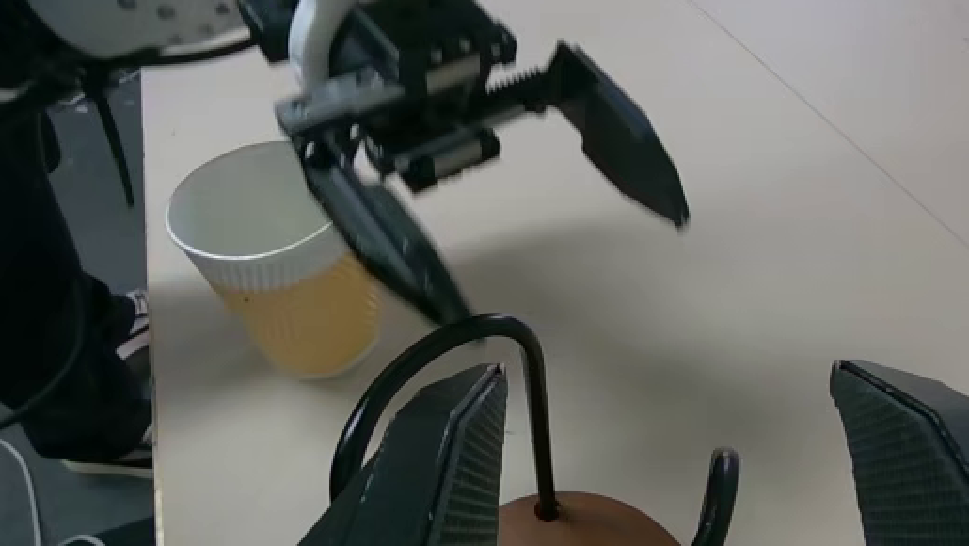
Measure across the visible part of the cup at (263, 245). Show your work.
Physical size ≈ 9.9 cm
Edges: (211, 160), (341, 372)
Apparent size = √((341 - 211)² + (372 - 160)²) = 249 px
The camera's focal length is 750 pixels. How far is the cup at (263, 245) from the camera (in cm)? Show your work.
Distance from the camera = focal length × physical size / apparent size = 750 × 9.9 / 249 = 29.8 cm
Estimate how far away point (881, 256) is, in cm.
37.6
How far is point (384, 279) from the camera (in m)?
0.202
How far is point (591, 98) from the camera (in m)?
0.245
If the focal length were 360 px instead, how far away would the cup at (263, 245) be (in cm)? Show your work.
Distance from the camera = focal length × physical size / apparent size = 360 × 9.9 / 249 = 14.3 cm
